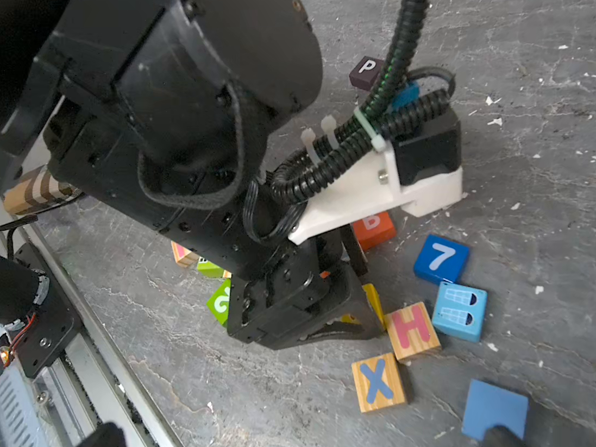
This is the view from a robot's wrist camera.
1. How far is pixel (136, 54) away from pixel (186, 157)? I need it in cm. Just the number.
3.3
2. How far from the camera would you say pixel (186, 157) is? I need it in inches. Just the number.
5.2
